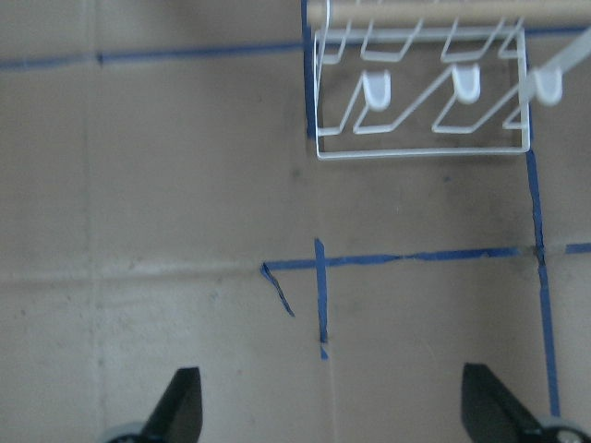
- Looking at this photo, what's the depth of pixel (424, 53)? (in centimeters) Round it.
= 50
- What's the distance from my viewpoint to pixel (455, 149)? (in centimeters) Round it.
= 48
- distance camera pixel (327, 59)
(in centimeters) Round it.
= 51
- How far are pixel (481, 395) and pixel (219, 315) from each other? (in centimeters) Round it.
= 38
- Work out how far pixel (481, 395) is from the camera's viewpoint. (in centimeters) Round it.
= 13
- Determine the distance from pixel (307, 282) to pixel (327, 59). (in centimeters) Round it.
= 26
